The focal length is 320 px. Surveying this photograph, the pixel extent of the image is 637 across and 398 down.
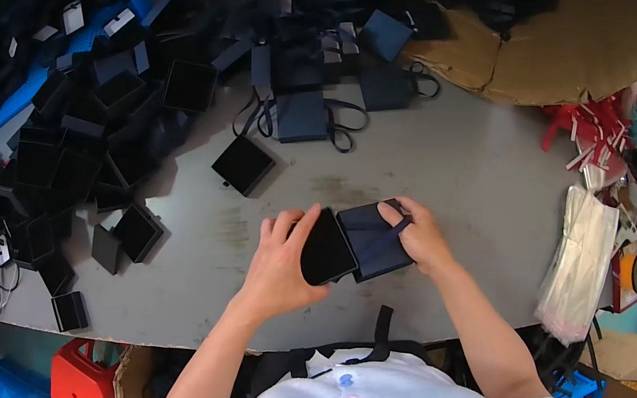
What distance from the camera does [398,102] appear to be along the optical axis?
63.3 cm

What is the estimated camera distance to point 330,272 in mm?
392

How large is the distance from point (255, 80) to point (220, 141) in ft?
0.479

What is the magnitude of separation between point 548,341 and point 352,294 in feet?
1.921

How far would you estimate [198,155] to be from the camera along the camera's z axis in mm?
604

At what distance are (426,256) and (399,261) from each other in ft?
0.125

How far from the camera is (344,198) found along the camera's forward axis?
60.3 cm

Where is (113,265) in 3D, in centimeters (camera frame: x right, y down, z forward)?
(-42.3, 12.4, 54.6)

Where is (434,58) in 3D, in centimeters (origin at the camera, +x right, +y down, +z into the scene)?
(26.0, -32.7, 64.0)

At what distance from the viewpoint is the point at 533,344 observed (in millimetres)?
584

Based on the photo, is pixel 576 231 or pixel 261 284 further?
pixel 576 231

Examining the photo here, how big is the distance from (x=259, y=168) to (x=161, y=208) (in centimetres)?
22.5

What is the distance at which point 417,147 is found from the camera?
0.621 meters

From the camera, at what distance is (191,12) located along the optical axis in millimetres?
611

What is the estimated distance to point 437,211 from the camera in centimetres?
60.6

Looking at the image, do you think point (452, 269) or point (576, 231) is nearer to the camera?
point (452, 269)

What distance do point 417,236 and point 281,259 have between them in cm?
17.2

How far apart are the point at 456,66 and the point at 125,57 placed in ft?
2.388

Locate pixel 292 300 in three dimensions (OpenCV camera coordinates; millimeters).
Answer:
(-30, 115, 348)

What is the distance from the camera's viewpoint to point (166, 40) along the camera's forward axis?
56.2 centimetres
